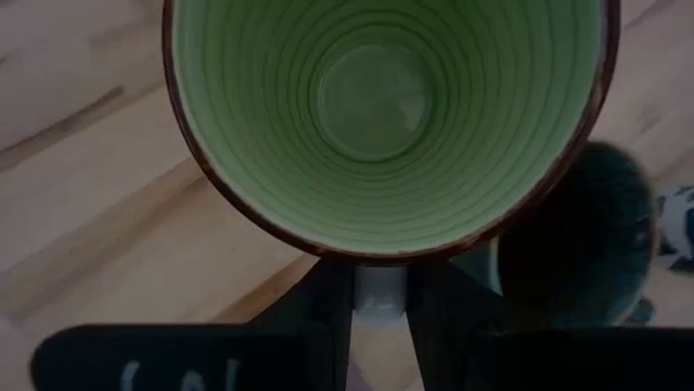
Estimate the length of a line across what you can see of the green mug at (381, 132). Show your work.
True span ≈ 8.5 cm
Edge pixels: (183, 132), (588, 132)
Span in the image = 588 − 183 = 405 px
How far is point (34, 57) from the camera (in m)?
0.19
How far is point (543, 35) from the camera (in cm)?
7.9
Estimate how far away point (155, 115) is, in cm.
20.9
